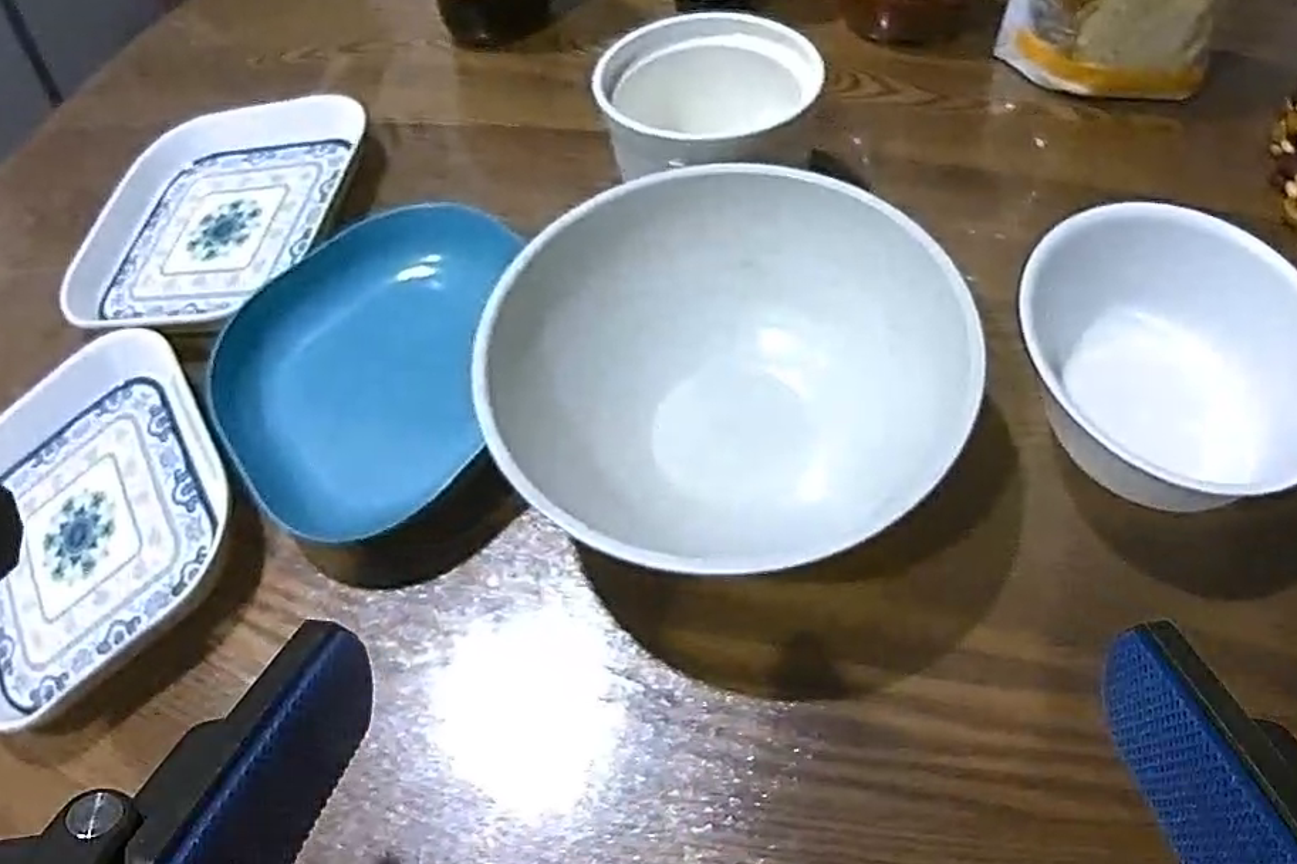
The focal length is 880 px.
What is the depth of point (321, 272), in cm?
31.6
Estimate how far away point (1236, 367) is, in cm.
28.1
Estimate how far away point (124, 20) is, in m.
1.029
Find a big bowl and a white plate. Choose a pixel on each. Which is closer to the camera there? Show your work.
Big bowl: at (728, 365), depth ≈ 29.5 cm
White plate: at (222, 205), depth ≈ 37.4 cm
Compare the depths: 29.5 < 37.4
Closer: big bowl
